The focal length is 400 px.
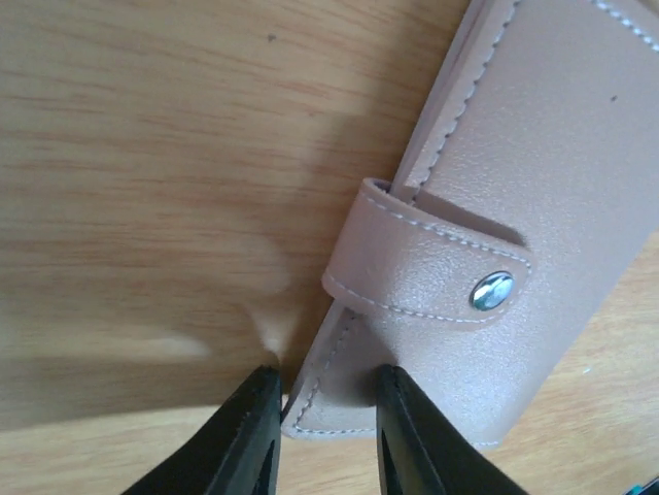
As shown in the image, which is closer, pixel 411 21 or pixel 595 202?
pixel 411 21

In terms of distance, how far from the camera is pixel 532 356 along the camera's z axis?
0.109m

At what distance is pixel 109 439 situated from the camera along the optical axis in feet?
0.284

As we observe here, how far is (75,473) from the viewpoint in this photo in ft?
0.286

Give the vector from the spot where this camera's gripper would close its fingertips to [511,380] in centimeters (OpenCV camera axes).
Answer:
(5.0, 0.4, 1.5)

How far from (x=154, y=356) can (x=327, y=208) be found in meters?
0.046

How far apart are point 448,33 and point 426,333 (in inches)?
2.34

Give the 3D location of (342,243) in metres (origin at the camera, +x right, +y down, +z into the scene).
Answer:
(0.003, 0.000, 0.075)

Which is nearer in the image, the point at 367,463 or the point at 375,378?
the point at 375,378

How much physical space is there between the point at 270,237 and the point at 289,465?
0.247 ft

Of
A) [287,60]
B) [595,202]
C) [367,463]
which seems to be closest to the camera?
[287,60]

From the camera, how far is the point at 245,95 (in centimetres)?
6.4

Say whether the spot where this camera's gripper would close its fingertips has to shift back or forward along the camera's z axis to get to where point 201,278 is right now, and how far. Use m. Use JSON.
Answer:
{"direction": "back", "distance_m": 0.019}

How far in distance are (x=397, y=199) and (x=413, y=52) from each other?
2.6cm

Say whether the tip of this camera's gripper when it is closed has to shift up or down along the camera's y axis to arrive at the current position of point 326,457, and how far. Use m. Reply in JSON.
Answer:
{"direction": "down", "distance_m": 0.030}

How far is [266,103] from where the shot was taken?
66 mm

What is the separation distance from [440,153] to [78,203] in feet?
0.197

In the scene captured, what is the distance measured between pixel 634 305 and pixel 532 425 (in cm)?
6.3

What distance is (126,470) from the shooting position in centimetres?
9.3

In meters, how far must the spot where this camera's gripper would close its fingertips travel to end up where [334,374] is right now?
0.010

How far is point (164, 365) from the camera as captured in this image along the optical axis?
3.26 inches

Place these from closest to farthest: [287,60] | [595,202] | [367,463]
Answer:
[287,60] → [595,202] → [367,463]

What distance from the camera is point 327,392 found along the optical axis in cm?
9.0

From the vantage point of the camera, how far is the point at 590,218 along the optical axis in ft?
0.297

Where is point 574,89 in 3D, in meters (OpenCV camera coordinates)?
(0.045, -0.028, 0.073)

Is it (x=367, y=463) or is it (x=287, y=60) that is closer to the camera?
(x=287, y=60)

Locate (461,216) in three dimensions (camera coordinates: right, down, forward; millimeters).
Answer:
(26, -5, 77)
